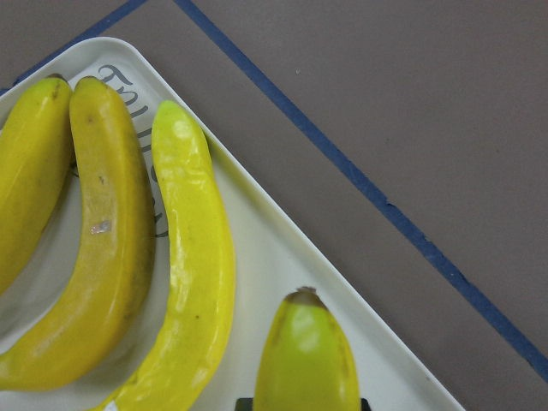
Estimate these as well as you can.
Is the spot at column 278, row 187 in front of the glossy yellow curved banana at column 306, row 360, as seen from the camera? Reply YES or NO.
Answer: NO
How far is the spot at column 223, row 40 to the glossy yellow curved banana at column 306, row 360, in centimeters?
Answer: Looks like 23.9 centimeters.
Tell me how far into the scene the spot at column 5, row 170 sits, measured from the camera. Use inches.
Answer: It's roughly 9.2 inches from the lens.
